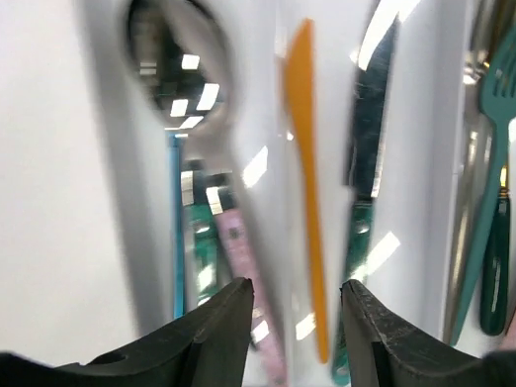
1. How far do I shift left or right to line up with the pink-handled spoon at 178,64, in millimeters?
The off-center distance of the pink-handled spoon at 178,64 from the gripper centerline is 51 mm left.
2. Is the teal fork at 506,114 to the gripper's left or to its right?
The lateral correction needed for the teal fork at 506,114 is to the right.
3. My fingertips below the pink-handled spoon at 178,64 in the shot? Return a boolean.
True.
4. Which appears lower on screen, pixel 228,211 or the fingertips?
In the photo, the fingertips appear lower than pixel 228,211.
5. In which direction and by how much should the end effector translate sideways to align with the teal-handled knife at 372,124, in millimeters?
Laterally, the teal-handled knife at 372,124 lies away from the gripper tips by 38 mm right.
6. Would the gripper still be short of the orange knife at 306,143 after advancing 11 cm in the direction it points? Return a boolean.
False
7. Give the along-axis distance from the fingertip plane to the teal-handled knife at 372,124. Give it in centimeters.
Projected onto the approach axis, the distance from the fingertips to the teal-handled knife at 372,124 comes to 8.6 cm.
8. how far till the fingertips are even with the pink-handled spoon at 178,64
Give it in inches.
The fingertips would come level with the pink-handled spoon at 178,64 after a forward move of 3.2 in.
